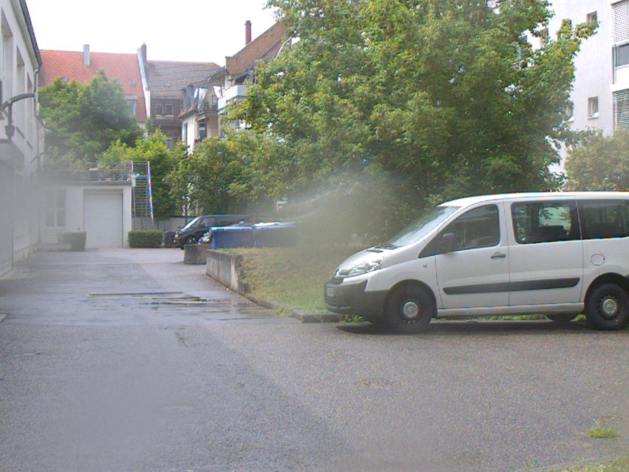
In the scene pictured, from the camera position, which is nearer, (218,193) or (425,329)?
(425,329)

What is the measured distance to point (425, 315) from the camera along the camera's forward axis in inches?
569

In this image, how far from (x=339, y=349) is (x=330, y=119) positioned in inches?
426

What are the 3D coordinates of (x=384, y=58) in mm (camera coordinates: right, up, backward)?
(1557, 3746, -22638)

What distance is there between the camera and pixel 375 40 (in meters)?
25.7

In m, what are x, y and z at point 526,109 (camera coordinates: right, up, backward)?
(4.63, 2.62, -22.36)

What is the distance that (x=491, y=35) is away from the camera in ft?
70.3

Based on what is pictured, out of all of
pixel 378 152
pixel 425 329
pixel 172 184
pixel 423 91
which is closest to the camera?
pixel 425 329

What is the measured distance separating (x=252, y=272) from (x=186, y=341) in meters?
10.3

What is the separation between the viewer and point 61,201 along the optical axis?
64081 millimetres

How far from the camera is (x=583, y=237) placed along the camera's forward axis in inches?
587

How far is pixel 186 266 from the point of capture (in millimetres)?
32295

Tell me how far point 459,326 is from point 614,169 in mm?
16558

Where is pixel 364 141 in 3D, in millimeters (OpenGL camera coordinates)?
(1084, 1963, -22333)

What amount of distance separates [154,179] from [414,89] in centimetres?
5623

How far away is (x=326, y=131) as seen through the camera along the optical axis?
22074 millimetres

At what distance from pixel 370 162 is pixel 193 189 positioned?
49423mm

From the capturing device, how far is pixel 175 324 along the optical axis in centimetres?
1516

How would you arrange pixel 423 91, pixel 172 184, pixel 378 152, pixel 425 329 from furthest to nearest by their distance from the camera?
pixel 172 184, pixel 378 152, pixel 423 91, pixel 425 329

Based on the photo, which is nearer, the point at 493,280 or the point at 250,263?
the point at 493,280

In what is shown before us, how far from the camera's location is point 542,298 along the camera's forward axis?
48.5 feet

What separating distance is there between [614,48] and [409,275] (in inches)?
1024

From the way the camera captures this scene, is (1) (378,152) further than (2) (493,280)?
Yes
